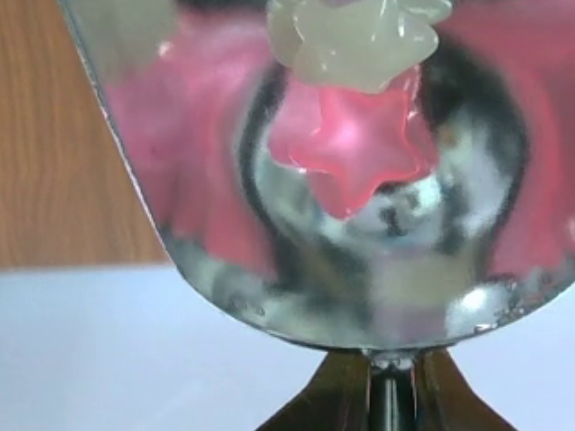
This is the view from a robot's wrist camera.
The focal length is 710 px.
distance from camera to point (559, 392) ... 25 in.
range to point (552, 123) ... 3 in.
depth reading for point (332, 141) ... 4 in.
